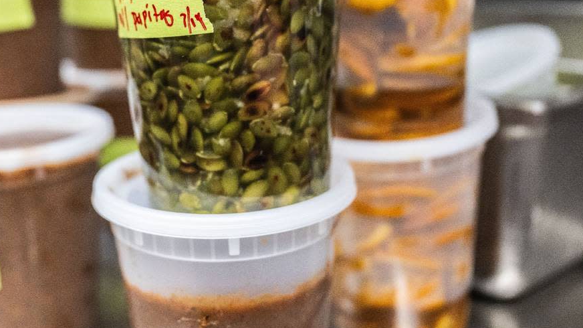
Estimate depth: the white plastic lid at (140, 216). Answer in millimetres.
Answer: Around 422 millimetres.
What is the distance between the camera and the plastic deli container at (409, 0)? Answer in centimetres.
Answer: About 46.6 centimetres from the camera.
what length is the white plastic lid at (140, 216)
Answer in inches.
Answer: Approximately 4.7 inches.
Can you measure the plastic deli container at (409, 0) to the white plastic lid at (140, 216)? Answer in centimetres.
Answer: Roughly 17.7 centimetres in a straight line.
